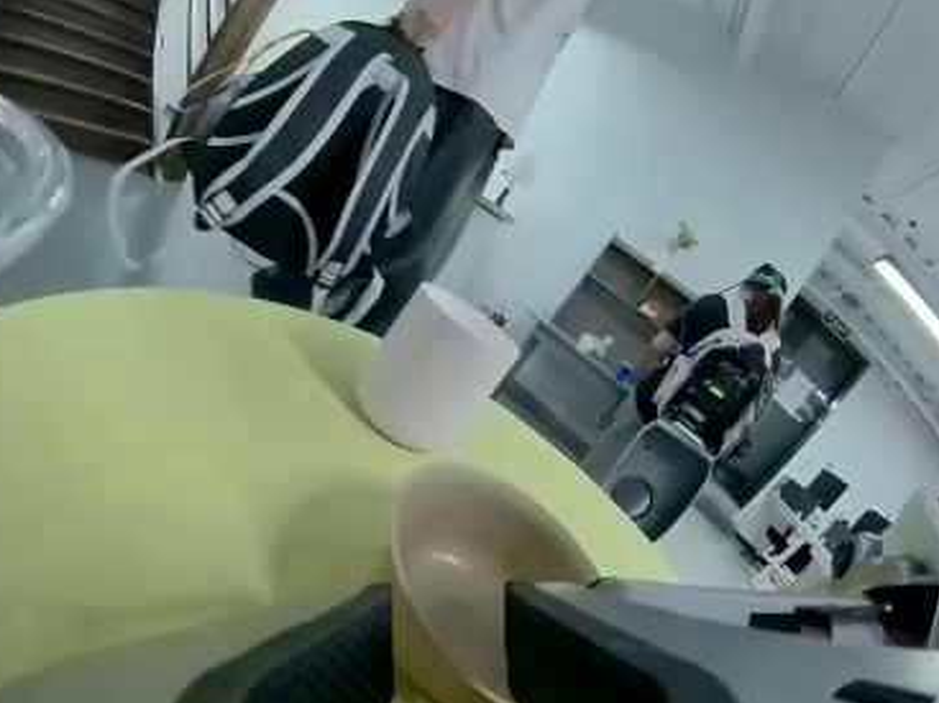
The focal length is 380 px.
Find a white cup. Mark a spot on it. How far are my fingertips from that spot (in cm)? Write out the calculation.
Where the fingertips would meet: at (478, 580), depth ≈ 11.0 cm
White cup: at (431, 366), depth ≈ 22.8 cm
Ahead = object depth - fingertip depth = 22.8 - 11.0 = 11.8 cm
Right of the fingertips ≈ -2.0 cm
Down from the fingertips ≈ -7.5 cm
Straight-line distance = √(ahead² + right² + down²) = √(11.8² + (-2.0)² + (-7.5)²) = 14.1 cm
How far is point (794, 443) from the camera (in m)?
3.49
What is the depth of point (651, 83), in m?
1.66
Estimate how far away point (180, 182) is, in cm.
172.0
